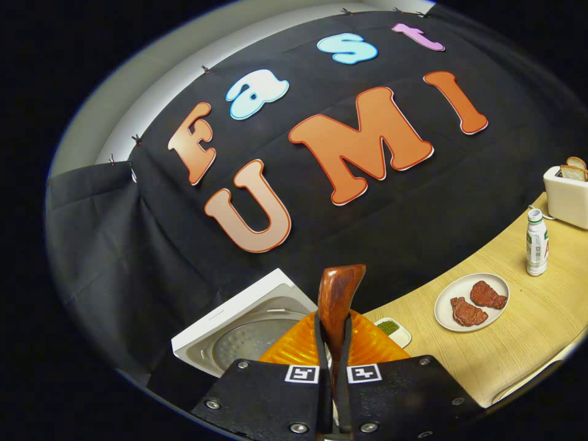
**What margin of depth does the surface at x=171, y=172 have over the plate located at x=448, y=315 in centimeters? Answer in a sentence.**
Depth-wise, the surface at x=171, y=172 exceeds the plate located at x=448, y=315 by 43.7 centimetres.

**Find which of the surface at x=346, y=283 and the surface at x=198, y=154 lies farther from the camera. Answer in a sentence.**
In this photo, of the surface at x=346, y=283 and the surface at x=198, y=154, the more distant one is the surface at x=198, y=154.

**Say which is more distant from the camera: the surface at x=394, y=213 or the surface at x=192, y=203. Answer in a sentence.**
Of the surface at x=394, y=213 and the surface at x=192, y=203, the more distant from the viewpoint is the surface at x=192, y=203.

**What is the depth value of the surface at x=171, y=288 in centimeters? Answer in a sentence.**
The surface at x=171, y=288 has a depth from the camera of 69.6 centimetres.

